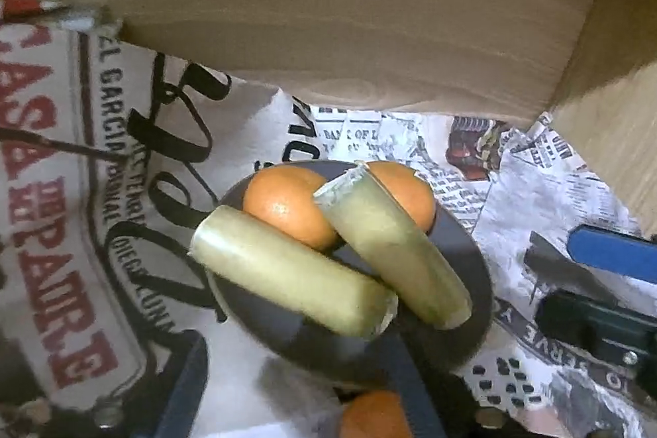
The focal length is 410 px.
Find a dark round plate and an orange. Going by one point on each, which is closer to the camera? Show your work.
Dark round plate: pixel (346, 358), depth ≈ 21.2 cm
Orange: pixel (401, 182), depth ≈ 25.6 cm
Depths: 21.2 < 25.6
Answer: dark round plate
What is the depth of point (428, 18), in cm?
33.5
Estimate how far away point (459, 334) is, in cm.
23.3
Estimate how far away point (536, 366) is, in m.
0.240
